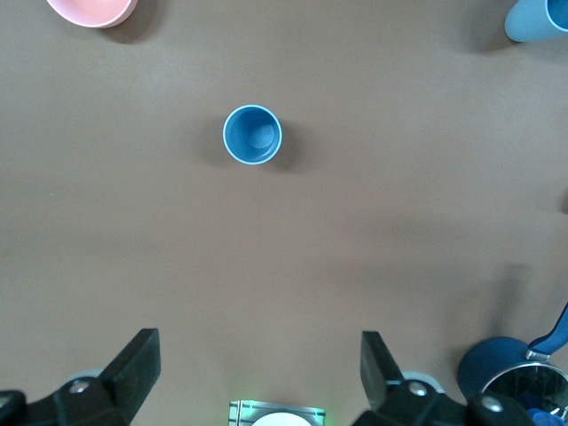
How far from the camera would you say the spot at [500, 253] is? About 60.5 cm from the camera.
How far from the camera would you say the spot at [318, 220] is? About 59.5 cm from the camera.
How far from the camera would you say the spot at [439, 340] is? About 65.1 cm from the camera.
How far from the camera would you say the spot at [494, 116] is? About 54.7 cm from the camera.
